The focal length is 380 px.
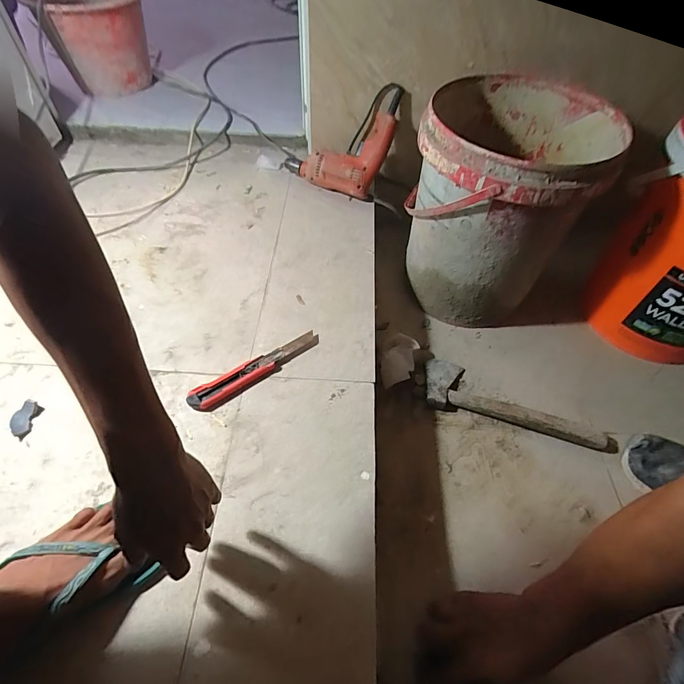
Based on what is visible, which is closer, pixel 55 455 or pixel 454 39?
pixel 55 455

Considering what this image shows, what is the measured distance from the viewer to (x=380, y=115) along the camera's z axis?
85.9 centimetres

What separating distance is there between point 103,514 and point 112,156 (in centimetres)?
89.6

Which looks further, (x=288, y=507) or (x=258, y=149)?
(x=258, y=149)

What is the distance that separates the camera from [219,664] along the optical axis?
38.9cm

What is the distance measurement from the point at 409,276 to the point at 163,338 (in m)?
0.512

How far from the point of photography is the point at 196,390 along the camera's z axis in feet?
1.832

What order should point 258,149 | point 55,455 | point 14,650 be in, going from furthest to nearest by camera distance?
point 258,149, point 55,455, point 14,650

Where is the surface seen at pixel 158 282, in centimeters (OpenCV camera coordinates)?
(-34.2, -11.1, 71.7)

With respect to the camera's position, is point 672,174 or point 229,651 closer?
point 229,651

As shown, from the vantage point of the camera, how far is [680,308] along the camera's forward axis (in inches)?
26.97

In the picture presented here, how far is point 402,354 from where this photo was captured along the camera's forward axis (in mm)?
724

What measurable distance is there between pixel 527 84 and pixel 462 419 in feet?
2.079

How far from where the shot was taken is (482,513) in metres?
0.598

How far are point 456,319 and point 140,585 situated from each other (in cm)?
68.6

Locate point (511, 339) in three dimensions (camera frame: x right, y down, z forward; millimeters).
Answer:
(362, -6, 821)

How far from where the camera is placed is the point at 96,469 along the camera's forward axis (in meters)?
0.504

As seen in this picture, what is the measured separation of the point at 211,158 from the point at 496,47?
68.2cm

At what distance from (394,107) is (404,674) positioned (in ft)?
3.308

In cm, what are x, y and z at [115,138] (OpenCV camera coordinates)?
(-57.6, -51.6, 97.8)

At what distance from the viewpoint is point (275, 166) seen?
963mm

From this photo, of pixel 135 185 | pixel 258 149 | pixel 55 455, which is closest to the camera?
pixel 55 455

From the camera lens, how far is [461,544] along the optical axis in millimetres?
576
